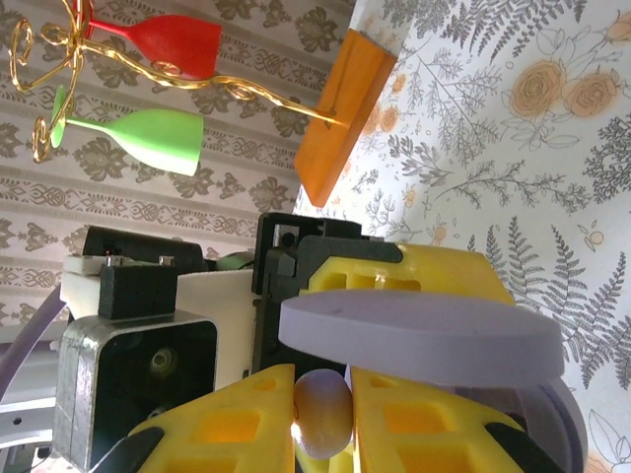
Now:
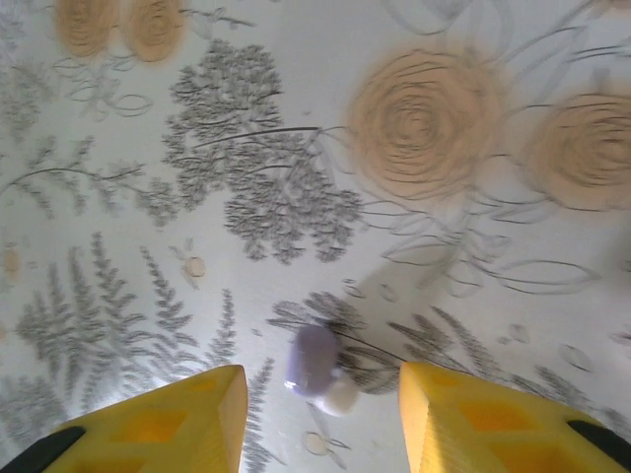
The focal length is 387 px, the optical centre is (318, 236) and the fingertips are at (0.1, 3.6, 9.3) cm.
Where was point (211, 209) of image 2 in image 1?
[618, 202]
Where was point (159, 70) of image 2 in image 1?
[590, 120]
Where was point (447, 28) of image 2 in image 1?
out of view
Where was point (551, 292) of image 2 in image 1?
out of view
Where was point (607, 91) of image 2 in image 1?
out of view
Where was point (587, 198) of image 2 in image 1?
out of view
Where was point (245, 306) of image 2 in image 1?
out of view
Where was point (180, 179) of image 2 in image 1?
[594, 184]
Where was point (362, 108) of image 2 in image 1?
out of view
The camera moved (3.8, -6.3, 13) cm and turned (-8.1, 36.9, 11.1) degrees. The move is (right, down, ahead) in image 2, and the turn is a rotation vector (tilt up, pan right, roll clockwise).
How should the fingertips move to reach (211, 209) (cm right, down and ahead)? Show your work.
In image 1: (618, 202)
Lens distortion: too large to triangulate
Depth by eye ~ 13.6 cm
Right of the camera = (x - centre x) * depth / focal length = (211 - 318) * 13.6 / 387 = -3.8 cm
Down from the camera = (y - centre y) * depth / focal length = (209 - 236) * 13.6 / 387 = -0.9 cm
Offset = (right, down, depth) - fingertips = (-3.8, -0.9, 13.6) - (0.1, 3.6, 9.3) = (-3.9, -4.5, 4.3) cm
Between the fingers? no
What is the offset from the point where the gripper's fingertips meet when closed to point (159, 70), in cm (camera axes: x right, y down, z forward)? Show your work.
In image 1: (590, 120)
Lens distortion: too large to triangulate
Depth by eye ~ 14.1 cm
Right of the camera = (x - centre x) * depth / focal length = (159 - 318) * 14.1 / 387 = -5.8 cm
Down from the camera = (y - centre y) * depth / focal length = (70 - 236) * 14.1 / 387 = -6.0 cm
Offset = (right, down, depth) - fingertips = (-5.8, -6.0, 14.1) - (0.1, 3.6, 9.3) = (-5.9, -9.6, 4.8) cm
Between the fingers? no
